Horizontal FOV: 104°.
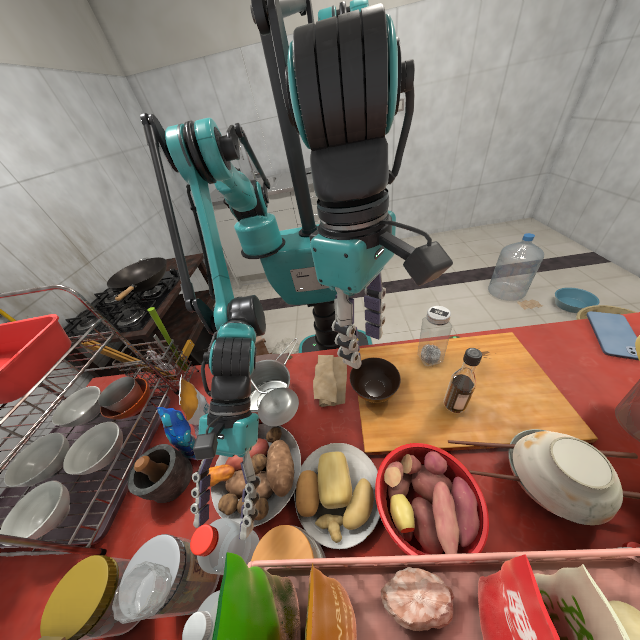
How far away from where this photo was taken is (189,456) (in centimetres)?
57.2

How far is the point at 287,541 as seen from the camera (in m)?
0.370

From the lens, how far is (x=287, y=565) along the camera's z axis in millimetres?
194

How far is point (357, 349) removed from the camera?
0.305 meters

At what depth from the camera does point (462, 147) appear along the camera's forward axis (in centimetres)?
237.7

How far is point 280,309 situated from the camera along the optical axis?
2343 millimetres

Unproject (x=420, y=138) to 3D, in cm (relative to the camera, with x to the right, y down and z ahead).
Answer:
(94.6, -170.9, 232.6)

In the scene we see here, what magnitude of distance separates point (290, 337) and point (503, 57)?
282.7 centimetres

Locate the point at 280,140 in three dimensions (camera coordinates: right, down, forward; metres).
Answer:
(-0.371, -1.688, 2.323)

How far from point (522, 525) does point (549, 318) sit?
6.151 ft

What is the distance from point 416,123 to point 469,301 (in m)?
1.692

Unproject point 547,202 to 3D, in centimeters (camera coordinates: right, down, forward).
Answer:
(239.1, -123.5, 259.6)

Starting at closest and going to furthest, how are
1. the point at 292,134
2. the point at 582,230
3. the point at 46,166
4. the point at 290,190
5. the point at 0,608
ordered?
1. the point at 0,608
2. the point at 292,134
3. the point at 46,166
4. the point at 290,190
5. the point at 582,230

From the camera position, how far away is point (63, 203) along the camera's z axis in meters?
1.426

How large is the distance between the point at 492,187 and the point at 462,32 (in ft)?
4.284

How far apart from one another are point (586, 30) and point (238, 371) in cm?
349.3

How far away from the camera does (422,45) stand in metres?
1.930

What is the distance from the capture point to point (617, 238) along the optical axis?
6.554ft

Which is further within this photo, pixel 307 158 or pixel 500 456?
pixel 307 158

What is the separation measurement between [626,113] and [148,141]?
3173 mm

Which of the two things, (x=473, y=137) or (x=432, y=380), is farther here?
(x=473, y=137)

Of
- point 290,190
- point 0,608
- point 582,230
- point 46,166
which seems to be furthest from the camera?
point 582,230

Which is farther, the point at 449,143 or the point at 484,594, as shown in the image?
the point at 449,143
